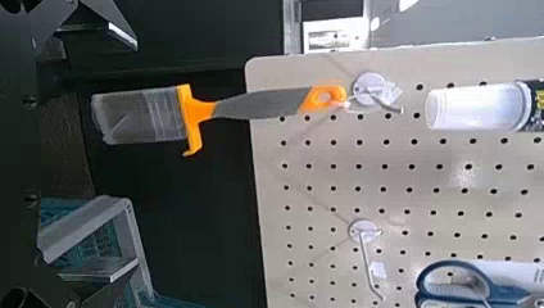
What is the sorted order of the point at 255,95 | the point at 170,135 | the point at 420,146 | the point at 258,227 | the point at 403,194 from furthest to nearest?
the point at 258,227 → the point at 403,194 → the point at 420,146 → the point at 170,135 → the point at 255,95

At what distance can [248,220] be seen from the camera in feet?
1.298

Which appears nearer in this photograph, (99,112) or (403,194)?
(99,112)

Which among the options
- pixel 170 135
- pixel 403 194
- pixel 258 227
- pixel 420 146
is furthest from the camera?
pixel 258 227

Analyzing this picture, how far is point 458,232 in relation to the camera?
1.073ft

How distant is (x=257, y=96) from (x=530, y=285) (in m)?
0.292

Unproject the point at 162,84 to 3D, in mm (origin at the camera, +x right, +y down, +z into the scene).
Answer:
(-142, -93, 353)

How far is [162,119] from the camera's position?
0.845 feet

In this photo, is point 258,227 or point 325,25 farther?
point 258,227

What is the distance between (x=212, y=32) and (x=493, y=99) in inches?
11.50

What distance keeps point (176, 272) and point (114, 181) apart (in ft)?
0.579

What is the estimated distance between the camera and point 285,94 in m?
0.233

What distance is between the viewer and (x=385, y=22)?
1.017 ft

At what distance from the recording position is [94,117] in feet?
0.890

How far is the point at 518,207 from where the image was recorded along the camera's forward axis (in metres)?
0.304

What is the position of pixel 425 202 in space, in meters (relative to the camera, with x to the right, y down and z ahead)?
(0.176, 0.052, 0.322)

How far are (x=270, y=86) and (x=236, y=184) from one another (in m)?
0.142

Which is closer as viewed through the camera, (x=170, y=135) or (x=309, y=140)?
(x=170, y=135)

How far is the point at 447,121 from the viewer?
19.9 centimetres

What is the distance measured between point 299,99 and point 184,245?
31.7 centimetres

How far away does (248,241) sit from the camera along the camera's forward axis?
0.408 meters

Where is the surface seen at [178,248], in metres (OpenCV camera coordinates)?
(-0.149, 0.143, 0.435)

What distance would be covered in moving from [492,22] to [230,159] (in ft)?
1.087
